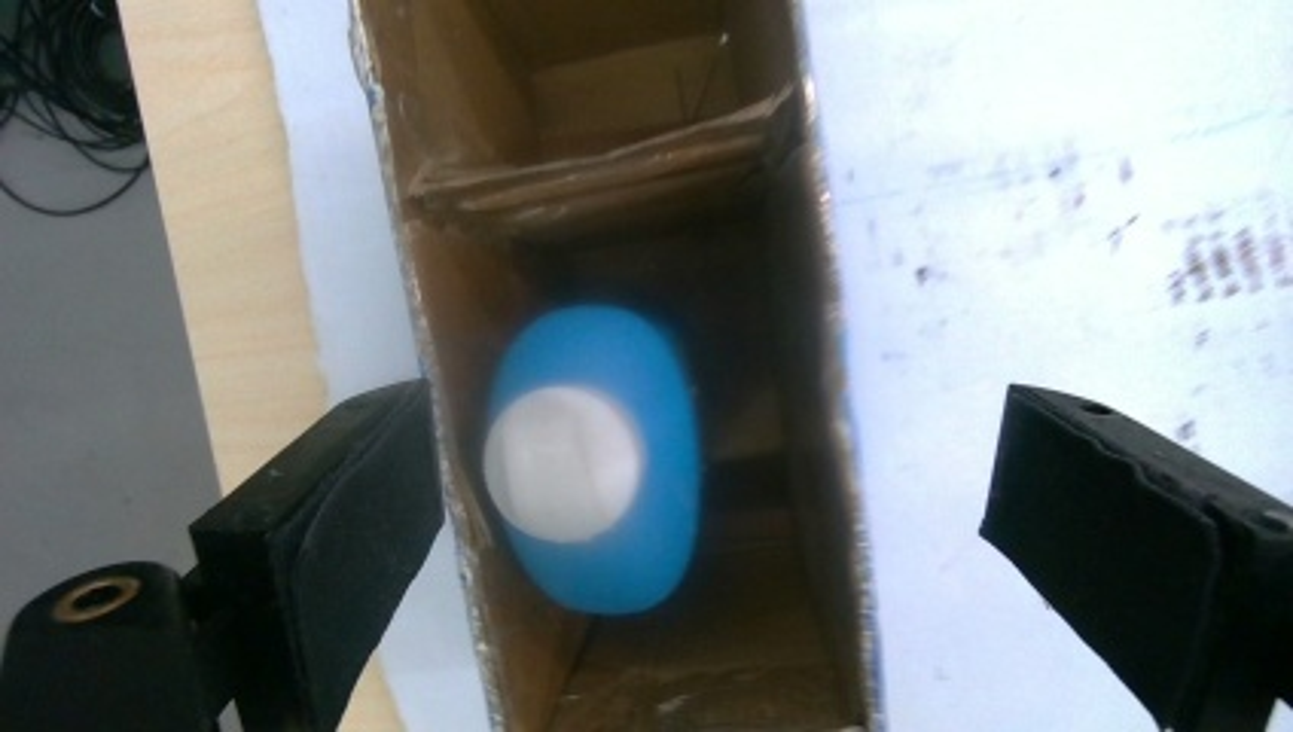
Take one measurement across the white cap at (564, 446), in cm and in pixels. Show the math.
Real span ≈ 3.2 cm
Opposite edges: (564, 388), (564, 541)
Span in the image = 541 - 388 = 153 px
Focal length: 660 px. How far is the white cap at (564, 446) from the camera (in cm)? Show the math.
Distance from the camera = focal length * real span / span in the image = 660 * 3.2 / 153 = 13.8 cm
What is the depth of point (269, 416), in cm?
36.5
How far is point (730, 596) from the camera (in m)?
0.266
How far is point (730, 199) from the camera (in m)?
0.250
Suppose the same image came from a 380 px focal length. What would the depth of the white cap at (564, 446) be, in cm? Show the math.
Distance from the camera = focal length * real span / span in the image = 380 * 3.2 / 153 = 7.9 cm
